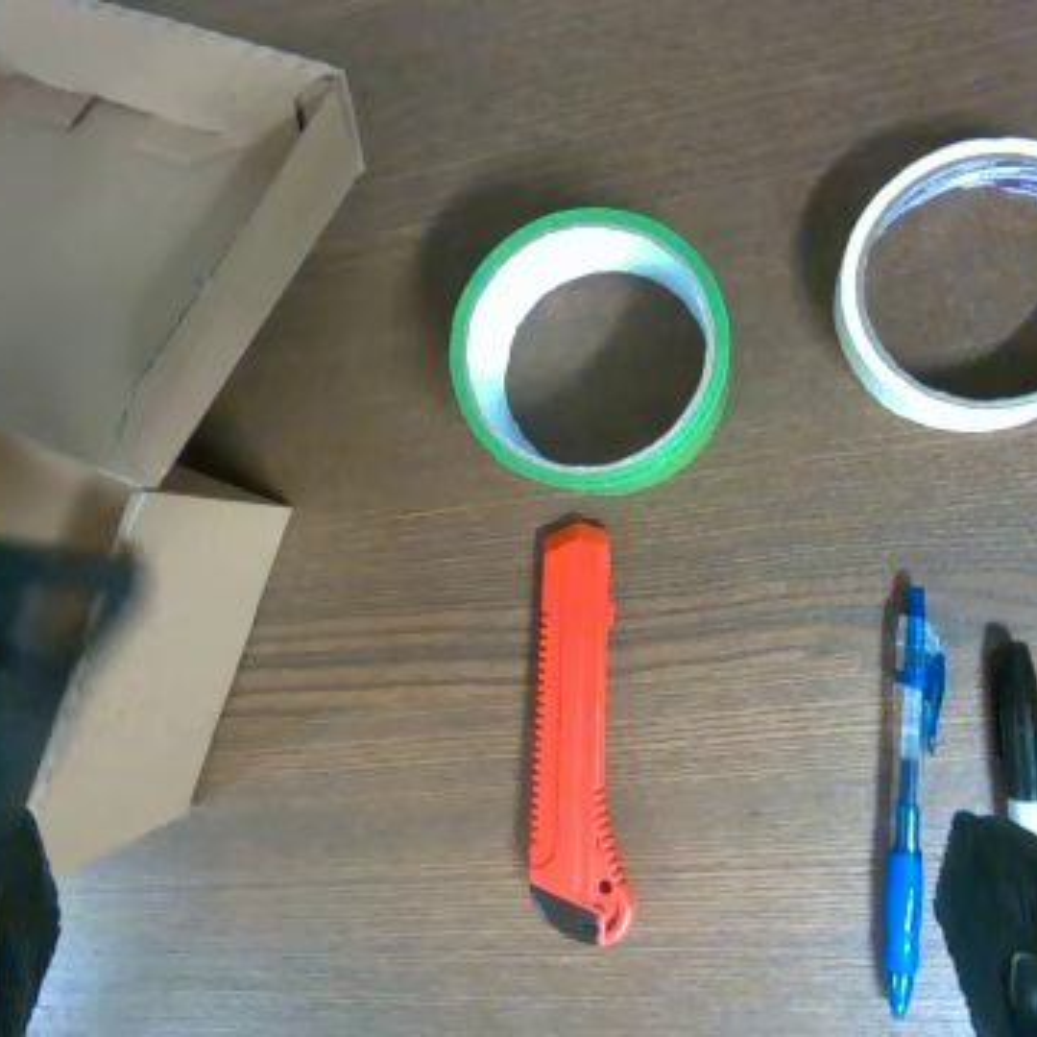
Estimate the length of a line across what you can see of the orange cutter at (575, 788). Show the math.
Physical span ≈ 14.6 cm
Edge pixels: (558, 532), (585, 940)
Span in the image = sqrt((585 - 558)^2 + (940 - 532)^2) = 409 px
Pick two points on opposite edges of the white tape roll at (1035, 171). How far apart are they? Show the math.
Physical span ≈ 9.3 cm
Edge pixels: (993, 139), (993, 430)
Span in the image = 430 - 139 = 291 px
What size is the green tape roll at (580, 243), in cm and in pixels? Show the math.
Physical span ≈ 9.0 cm
Edge pixels: (589, 208), (589, 491)
Span in the image = 491 - 208 = 283 px
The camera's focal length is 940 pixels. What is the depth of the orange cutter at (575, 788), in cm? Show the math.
Depth = focal length * physical span / span in the image = 940 * 14.6 / 409 = 33.6 cm
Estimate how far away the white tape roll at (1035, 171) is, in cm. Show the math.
Depth = focal length * physical span / span in the image = 940 * 9.3 / 291 = 30.0 cm
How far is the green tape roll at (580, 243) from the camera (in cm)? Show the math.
Depth = focal length * physical span / span in the image = 940 * 9.0 / 283 = 29.9 cm
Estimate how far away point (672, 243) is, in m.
0.29
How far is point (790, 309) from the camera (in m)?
0.33
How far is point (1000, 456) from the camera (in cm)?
31.4
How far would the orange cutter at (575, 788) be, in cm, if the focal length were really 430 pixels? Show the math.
Depth = focal length * physical span / span in the image = 430 * 14.6 / 409 = 15.3 cm
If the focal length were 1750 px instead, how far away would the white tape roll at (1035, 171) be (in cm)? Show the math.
Depth = focal length * physical span / span in the image = 1750 * 9.3 / 291 = 55.9 cm
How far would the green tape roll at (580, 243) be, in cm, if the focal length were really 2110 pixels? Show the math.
Depth = focal length * physical span / span in the image = 2110 * 9.0 / 283 = 67.1 cm
